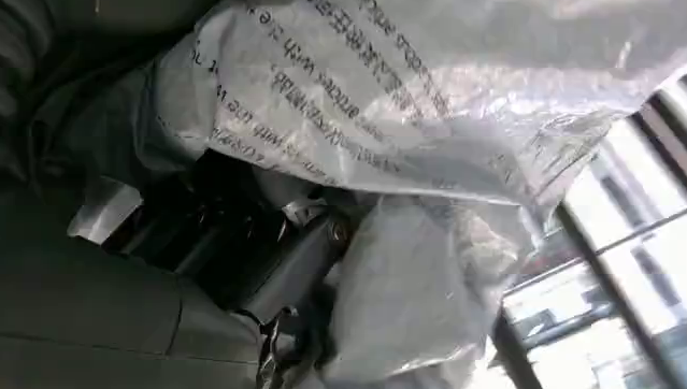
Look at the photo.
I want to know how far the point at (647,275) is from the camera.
265 cm.
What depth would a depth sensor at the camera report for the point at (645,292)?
265 cm.
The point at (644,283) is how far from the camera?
265 cm.
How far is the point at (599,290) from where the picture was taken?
274 cm.
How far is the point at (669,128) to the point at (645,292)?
95 cm.
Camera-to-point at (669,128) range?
272 cm.
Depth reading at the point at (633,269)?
268 cm.
